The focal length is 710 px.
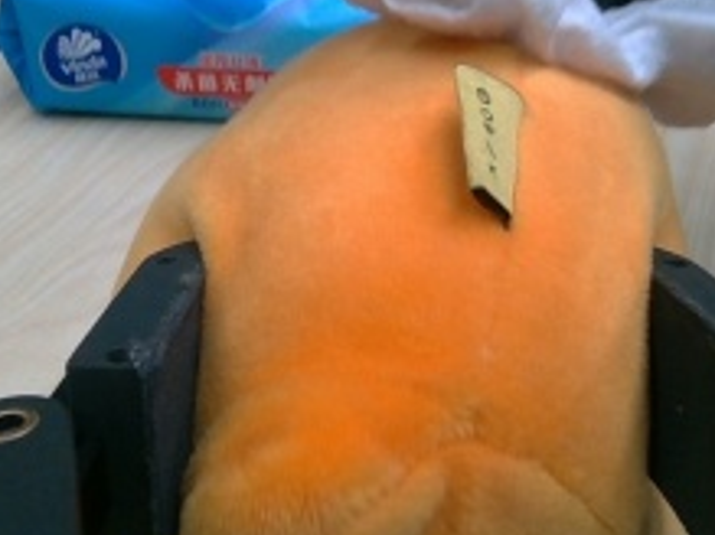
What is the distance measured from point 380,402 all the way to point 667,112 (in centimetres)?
7.3

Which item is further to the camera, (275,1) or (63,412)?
(275,1)

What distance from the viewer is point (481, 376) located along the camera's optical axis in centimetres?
7.5

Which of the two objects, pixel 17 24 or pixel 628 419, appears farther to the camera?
pixel 17 24

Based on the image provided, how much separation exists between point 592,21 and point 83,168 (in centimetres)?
23.8

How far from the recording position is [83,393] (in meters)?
0.07

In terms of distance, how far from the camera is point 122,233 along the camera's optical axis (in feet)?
0.85

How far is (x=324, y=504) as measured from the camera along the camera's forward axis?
0.07 meters

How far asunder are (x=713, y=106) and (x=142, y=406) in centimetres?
9.4

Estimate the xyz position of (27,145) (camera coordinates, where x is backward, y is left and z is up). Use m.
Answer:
(-0.297, 0.140, 0.052)

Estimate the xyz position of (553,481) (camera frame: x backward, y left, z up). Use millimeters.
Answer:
(-74, -20, -22)

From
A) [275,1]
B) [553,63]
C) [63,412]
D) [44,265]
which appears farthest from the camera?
[275,1]

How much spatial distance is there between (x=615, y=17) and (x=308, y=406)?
7.1 centimetres

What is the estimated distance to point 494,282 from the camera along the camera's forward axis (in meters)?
0.08

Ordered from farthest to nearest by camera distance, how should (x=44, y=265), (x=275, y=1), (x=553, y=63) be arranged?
(x=275, y=1)
(x=44, y=265)
(x=553, y=63)

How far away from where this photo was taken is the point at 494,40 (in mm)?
103

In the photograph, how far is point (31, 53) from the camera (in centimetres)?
28.8

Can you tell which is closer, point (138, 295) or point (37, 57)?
point (138, 295)

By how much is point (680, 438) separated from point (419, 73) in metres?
0.06

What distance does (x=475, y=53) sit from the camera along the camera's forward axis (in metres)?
0.10

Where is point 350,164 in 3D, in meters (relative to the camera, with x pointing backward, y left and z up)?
(-0.084, 0.001, 0.012)

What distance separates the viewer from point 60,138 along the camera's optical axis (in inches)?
11.84
